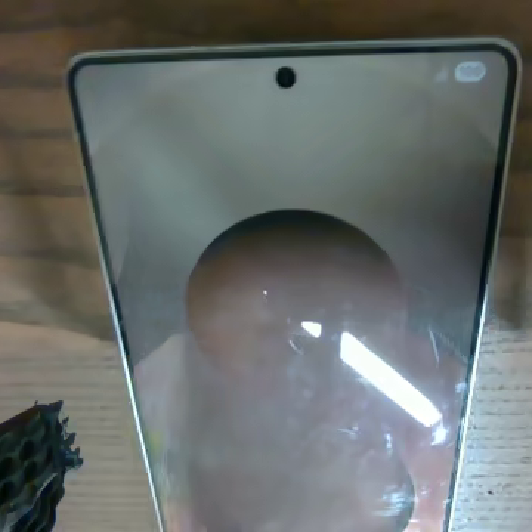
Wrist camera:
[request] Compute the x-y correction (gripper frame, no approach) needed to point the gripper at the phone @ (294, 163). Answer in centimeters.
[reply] right by 0.1, up by 5.1
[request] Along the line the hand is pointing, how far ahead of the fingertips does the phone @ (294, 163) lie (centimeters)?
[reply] 1.4
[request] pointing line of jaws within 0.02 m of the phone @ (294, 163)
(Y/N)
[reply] N.
